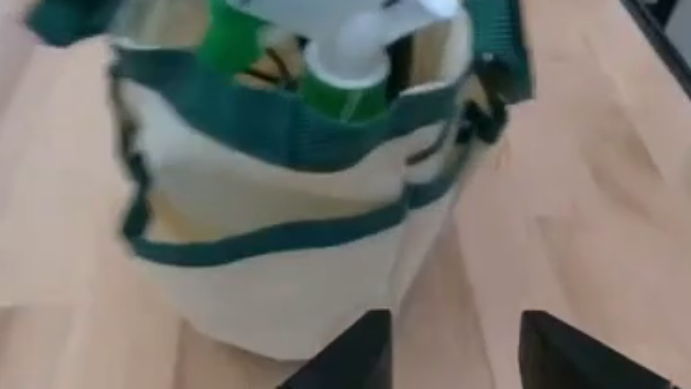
Find which of the surface at [656, 255] and the surface at [314, 81] lies farther from the camera.
surface at [656, 255]

how far is the surface at [656, 255] from the surface at [394, 141] in real life
Report lengths in cm. Leave out the unit.
22.6

Estimate the camera's range to the surface at [402, 236]. Report lengths in cm. Leave out the unit.
20.0

closest to cam between the surface at [394, 141] and the surface at [176, 360]?
surface at [394, 141]

